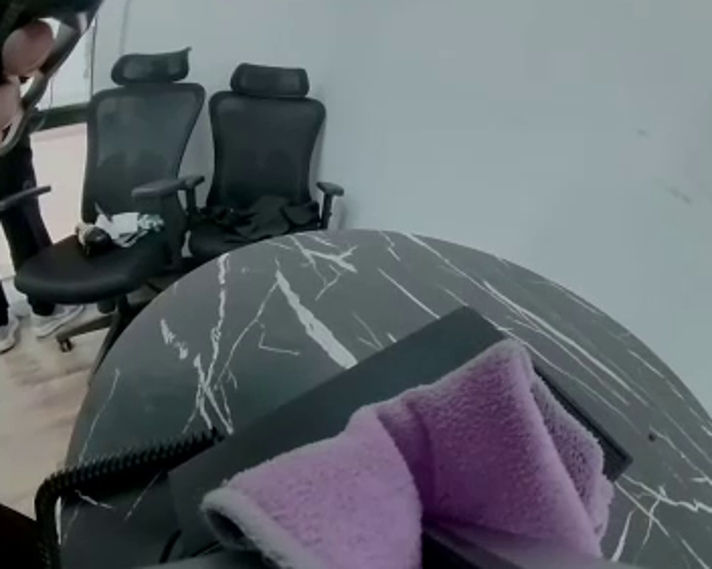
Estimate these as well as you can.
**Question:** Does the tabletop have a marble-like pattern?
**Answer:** Yes, the tabletop has a marble-like pattern of white veins.

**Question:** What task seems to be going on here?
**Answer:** A purple cloth seems to be being handled over a dark, flat-topped object on a table, perhaps to wipe it.

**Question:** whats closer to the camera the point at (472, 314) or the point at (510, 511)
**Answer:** point at (510, 511)

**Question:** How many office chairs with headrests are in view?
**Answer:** There are two office chairs with headrests in view.

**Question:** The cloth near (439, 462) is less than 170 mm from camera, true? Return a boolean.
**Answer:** true

